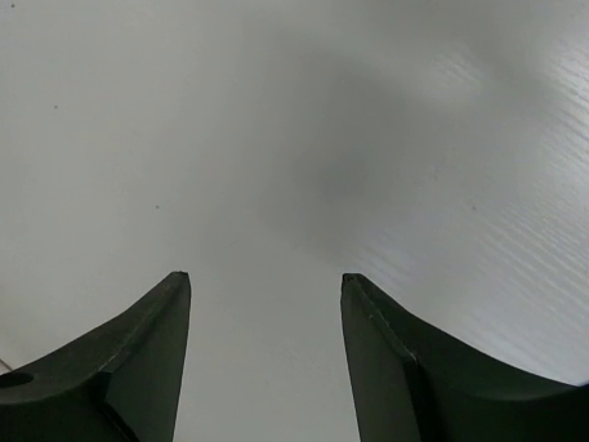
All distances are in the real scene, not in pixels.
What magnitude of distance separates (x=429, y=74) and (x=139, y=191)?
7.49 inches

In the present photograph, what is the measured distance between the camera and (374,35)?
0.24m

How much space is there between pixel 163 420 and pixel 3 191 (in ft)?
1.08

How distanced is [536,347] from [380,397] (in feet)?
0.64

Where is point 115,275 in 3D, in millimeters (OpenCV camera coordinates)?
(-126, 38, 352)

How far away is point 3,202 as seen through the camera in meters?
0.37

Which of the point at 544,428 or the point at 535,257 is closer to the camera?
the point at 544,428

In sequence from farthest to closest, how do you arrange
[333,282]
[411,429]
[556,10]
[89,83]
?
1. [89,83]
2. [333,282]
3. [556,10]
4. [411,429]

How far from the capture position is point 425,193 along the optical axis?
0.846 ft

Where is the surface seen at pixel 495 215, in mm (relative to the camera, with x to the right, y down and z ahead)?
(97, -3, 249)

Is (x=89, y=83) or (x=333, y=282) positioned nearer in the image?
(x=333, y=282)

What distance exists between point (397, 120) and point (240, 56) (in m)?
0.09

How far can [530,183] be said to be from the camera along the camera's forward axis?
239 mm

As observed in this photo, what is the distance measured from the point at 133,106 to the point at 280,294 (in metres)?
0.15

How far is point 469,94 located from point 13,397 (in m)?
0.23

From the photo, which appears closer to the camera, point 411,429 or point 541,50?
point 411,429

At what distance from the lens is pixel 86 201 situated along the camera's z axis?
34.2 cm

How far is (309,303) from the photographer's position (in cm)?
30.2

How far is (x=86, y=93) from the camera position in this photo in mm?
316

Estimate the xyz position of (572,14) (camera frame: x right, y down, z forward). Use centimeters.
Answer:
(11.7, -8.7, 21.4)

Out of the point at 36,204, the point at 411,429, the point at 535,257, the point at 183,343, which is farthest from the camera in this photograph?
the point at 36,204

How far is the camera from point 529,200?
9.50 inches

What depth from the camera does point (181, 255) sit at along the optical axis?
12.85 inches
